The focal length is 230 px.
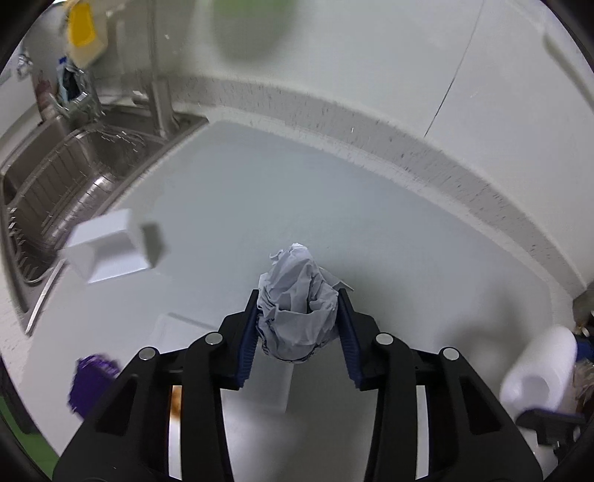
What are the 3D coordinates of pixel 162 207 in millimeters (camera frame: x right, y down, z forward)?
(-139, -34, 207)

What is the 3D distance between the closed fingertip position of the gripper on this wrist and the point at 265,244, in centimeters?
8.3

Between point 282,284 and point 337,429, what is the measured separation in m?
0.128

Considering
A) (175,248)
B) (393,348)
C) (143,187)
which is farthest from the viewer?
(143,187)

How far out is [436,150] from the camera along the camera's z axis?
0.823 ft

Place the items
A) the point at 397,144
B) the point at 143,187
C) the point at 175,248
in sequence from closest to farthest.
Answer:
the point at 175,248 → the point at 143,187 → the point at 397,144

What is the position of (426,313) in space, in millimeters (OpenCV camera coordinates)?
(125, 70, 187)

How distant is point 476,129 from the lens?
0.664 ft

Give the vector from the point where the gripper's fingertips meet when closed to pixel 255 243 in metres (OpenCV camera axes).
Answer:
(-0.037, -0.032, 0.071)

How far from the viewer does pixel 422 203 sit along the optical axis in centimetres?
27.1

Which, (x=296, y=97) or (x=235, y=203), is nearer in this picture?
(x=235, y=203)

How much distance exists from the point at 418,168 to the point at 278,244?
23.2 cm

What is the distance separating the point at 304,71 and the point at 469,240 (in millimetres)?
325

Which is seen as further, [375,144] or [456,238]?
[375,144]

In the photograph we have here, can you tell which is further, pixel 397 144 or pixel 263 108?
pixel 263 108

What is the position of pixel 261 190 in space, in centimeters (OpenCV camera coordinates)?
(-3.7, -5.4, 23.8)

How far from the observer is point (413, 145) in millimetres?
262

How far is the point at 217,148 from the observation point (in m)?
0.268

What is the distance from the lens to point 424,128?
9.56 inches

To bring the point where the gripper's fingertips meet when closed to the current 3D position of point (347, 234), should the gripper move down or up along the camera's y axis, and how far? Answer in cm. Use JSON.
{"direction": "up", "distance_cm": 4.0}

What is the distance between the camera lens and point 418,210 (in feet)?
0.859

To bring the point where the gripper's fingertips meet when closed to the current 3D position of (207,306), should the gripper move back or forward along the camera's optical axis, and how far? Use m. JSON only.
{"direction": "forward", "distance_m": 0.034}

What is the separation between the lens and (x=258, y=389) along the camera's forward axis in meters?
0.136

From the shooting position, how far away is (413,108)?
0.754 feet

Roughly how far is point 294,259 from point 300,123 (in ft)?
0.874

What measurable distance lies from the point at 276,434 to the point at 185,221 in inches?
7.86

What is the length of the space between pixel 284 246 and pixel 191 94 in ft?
1.155
